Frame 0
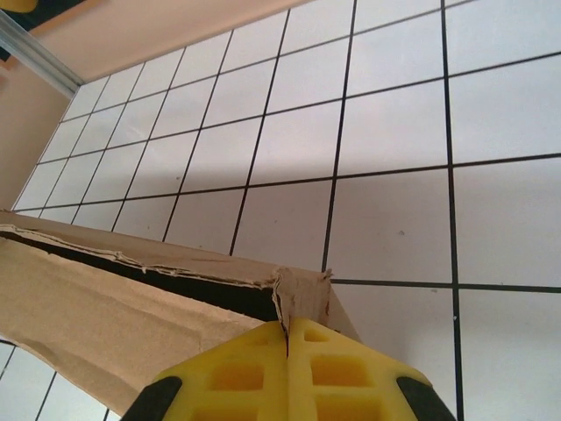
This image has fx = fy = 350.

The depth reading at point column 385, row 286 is 0.263 meters.
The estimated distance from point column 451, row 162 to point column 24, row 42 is 0.821 meters.
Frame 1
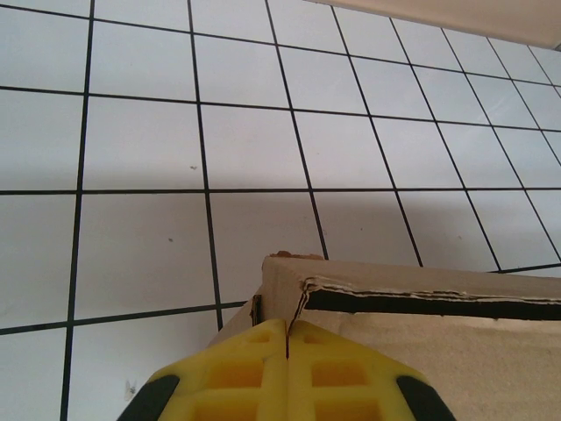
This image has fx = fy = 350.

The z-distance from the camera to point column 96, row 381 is 0.220 meters.
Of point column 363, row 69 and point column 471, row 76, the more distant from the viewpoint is point column 471, row 76.
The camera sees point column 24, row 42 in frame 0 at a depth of 0.685 meters.
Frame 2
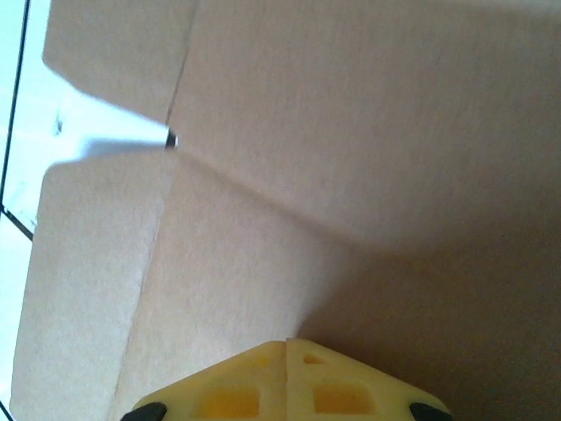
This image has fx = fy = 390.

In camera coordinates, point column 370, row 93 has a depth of 0.084 meters.
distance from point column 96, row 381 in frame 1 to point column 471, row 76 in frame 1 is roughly 0.594 meters
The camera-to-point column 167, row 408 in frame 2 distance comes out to 0.062 meters.
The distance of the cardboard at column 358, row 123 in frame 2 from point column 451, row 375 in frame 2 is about 0.056 meters.
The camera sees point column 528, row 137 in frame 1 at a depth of 0.491 meters.
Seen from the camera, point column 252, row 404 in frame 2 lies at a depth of 0.070 meters.
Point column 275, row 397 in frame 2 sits 0.065 meters from the camera.
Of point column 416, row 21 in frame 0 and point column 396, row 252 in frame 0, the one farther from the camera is point column 416, row 21 in frame 0.
